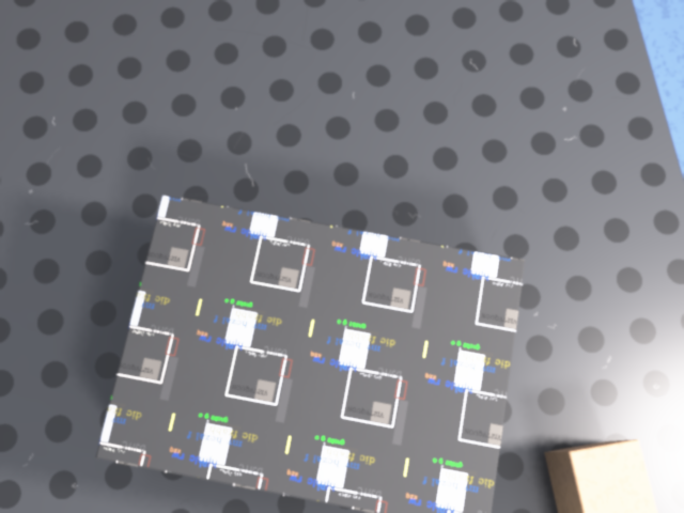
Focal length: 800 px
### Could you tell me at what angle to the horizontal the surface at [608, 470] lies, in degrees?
0

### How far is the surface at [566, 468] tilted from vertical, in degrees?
0

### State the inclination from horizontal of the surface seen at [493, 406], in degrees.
0

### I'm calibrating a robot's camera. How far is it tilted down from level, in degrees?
76

